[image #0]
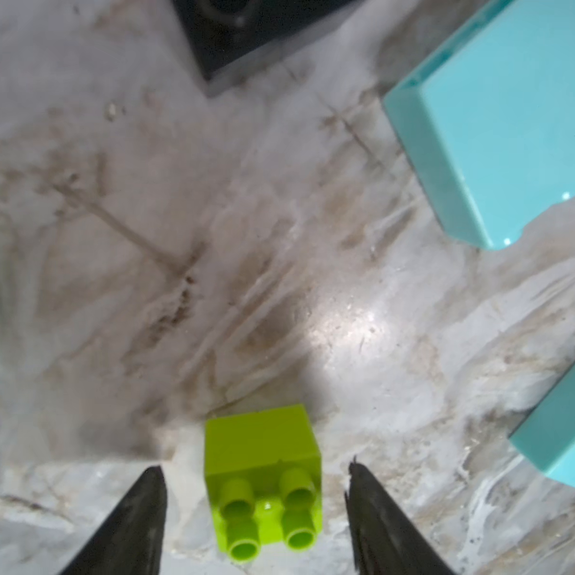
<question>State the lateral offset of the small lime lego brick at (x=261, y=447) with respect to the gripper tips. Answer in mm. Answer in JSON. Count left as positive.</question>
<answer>{"left_mm": -1}</answer>
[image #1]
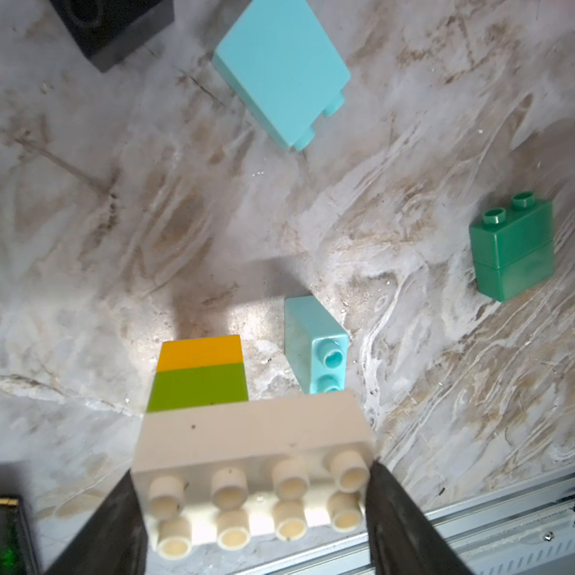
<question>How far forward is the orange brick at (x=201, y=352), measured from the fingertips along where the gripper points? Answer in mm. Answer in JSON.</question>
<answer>{"estimate_mm": 37}</answer>
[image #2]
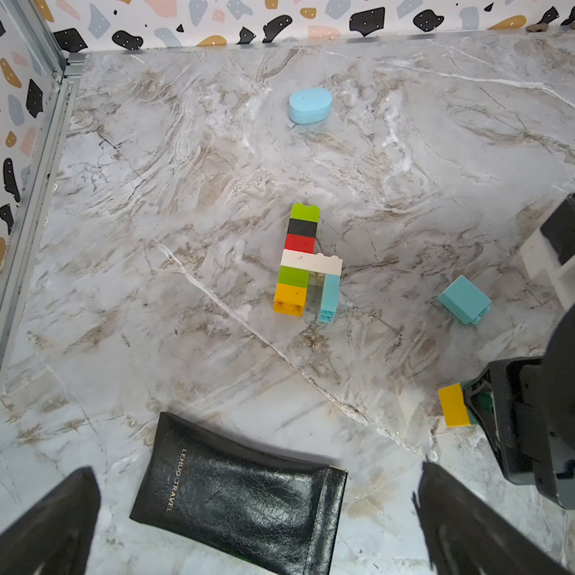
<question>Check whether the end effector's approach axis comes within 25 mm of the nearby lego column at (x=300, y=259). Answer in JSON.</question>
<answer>{"estimate": false}</answer>
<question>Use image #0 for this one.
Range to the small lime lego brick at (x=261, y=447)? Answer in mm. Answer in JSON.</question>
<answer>{"estimate_mm": 89}</answer>
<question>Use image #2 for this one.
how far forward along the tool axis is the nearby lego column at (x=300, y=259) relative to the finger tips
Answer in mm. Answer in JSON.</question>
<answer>{"estimate_mm": 264}</answer>
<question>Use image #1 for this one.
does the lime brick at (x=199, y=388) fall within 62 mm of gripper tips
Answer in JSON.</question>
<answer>{"estimate": true}</answer>
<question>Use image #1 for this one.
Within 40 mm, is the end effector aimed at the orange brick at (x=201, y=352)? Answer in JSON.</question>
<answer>{"estimate": true}</answer>
